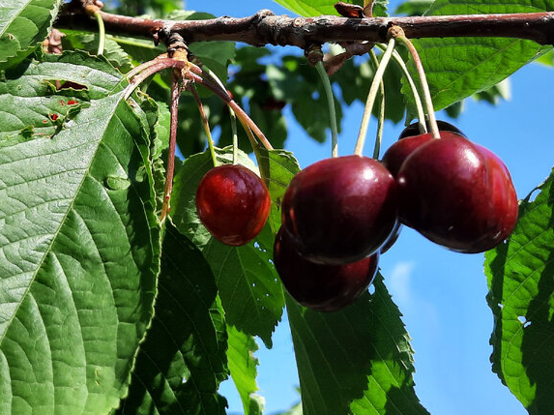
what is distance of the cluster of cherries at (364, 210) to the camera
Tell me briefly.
Close to 0.200 metres.
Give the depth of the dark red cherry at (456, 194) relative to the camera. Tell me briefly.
About 0.200 metres from the camera.
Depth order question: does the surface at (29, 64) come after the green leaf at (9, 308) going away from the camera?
yes
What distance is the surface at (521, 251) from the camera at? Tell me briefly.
Roughly 0.245 metres.
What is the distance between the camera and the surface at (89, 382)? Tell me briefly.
Looks like 0.185 metres.
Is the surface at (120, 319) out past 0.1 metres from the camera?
yes
